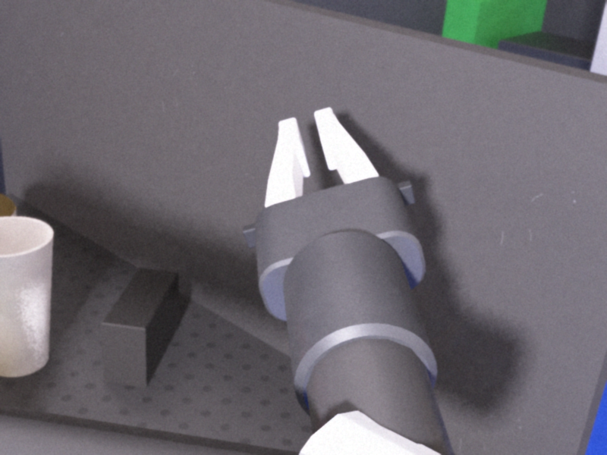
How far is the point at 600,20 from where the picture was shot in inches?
109.86

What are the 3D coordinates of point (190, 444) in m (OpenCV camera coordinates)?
(-0.031, 0.059, 0.217)

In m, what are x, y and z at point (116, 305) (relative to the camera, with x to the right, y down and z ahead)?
(-0.149, 0.062, 0.633)

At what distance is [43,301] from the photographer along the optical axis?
2.028ft

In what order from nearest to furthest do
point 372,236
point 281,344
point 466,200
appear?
point 372,236 → point 466,200 → point 281,344

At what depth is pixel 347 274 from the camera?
0.31 meters

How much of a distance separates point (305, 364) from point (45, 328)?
405mm

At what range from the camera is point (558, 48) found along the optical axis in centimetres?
241.9

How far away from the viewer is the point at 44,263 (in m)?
0.60

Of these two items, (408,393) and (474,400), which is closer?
(408,393)

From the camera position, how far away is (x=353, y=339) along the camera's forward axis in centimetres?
28.1

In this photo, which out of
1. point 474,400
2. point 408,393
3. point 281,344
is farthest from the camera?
point 281,344

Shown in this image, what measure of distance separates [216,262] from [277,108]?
17.2cm

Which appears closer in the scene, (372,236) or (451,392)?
(372,236)

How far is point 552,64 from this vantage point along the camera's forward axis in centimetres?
47.2

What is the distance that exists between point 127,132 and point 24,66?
17.7 centimetres

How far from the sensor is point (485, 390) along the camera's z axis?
1.816 ft

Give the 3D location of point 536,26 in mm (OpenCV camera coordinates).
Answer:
(807, -696, 2767)

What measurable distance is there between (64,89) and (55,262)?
0.17m

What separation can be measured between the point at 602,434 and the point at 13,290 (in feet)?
6.04

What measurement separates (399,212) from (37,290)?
0.35 metres

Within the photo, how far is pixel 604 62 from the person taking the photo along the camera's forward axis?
4.701 ft
